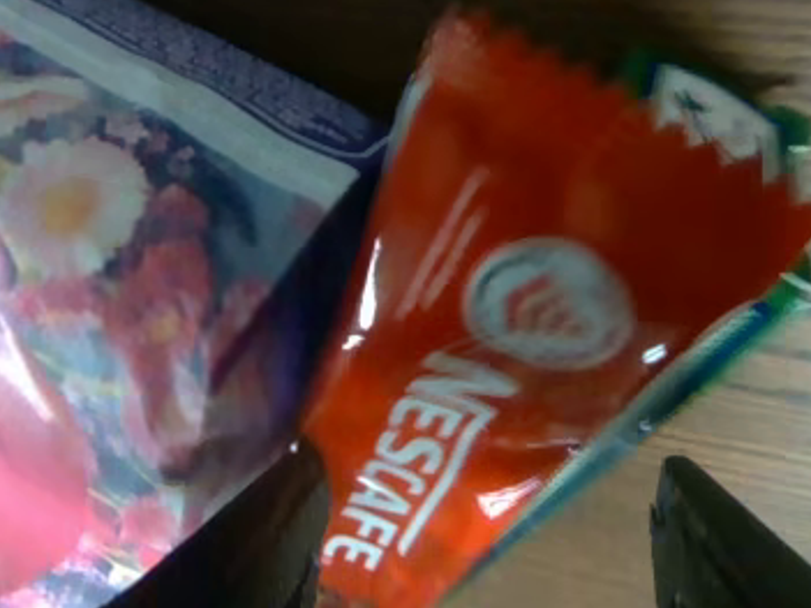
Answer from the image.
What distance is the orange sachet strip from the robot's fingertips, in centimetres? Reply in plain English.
The Euclidean distance from the gripper fingertips to the orange sachet strip is 3.7 centimetres.
